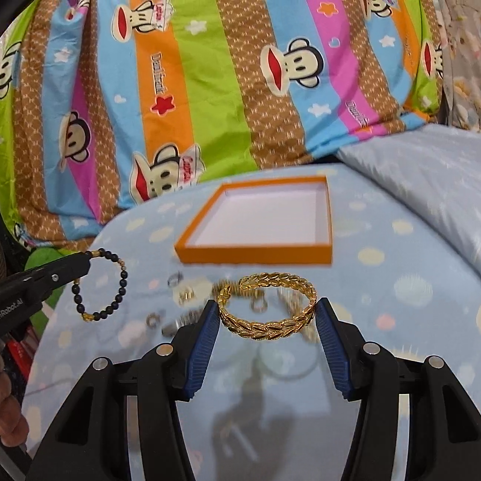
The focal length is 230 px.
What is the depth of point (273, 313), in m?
0.23
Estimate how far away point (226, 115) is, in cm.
51.3
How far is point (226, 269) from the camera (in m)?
0.29
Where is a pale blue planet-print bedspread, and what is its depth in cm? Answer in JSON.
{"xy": [267, 410], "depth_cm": 15.1}
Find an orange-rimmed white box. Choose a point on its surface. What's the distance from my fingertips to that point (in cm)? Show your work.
Where the fingertips would meet: at (270, 312), depth ~ 12.9 cm
Orange-rimmed white box: at (267, 221), depth ~ 36.1 cm
Ahead = object depth - fingertip depth = 36.1 - 12.9 = 23.2 cm
Right of the fingertips ~ -0.3 cm
Down from the fingertips ~ -8.0 cm
Distance = sqrt(ahead**2 + right**2 + down**2) = sqrt(23.2**2 + (-0.3)**2 + (-8.0)**2) = 24.5 cm
